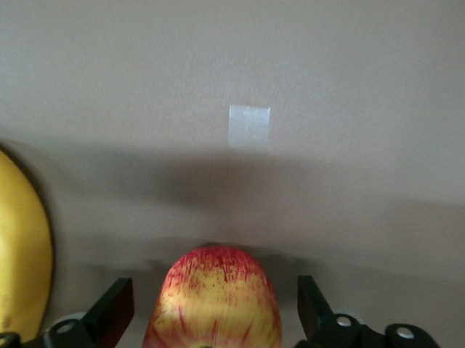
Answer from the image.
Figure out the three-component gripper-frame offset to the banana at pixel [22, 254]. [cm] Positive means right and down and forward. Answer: -10.1, -2.3, -1.6
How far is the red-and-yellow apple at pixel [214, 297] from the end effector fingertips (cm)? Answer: 4.5
